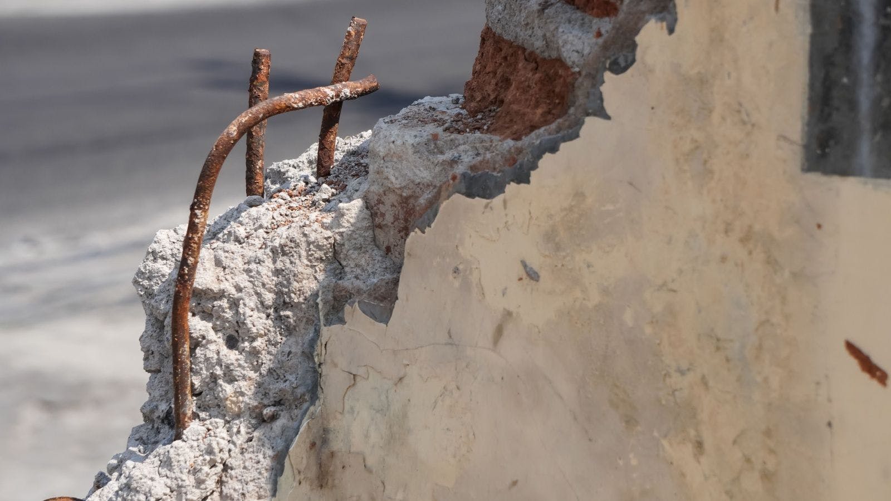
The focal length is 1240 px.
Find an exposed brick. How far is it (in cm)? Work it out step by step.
Location: (517, 87)
Edges: (473, 67), (567, 109)
Apparent span = √((567 − 473)² + (109 − 67)²) = 103 px
Physical span ≈ 6.3 cm
Depth = focal length × physical span / apparent span = 1240 × 6.3 / 103 = 75.8 cm
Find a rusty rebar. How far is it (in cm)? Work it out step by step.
Location: (200, 222)
Edges: (176, 438), (289, 93)
Apparent span = √((289 − 176)² + (438 − 93)²) = 363 px
Physical span ≈ 22.7 cm
Depth = focal length × physical span / apparent span = 1240 × 22.7 / 363 = 77.5 cm
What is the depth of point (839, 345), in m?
0.581
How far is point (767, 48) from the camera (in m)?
0.592
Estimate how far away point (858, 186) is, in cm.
57.3
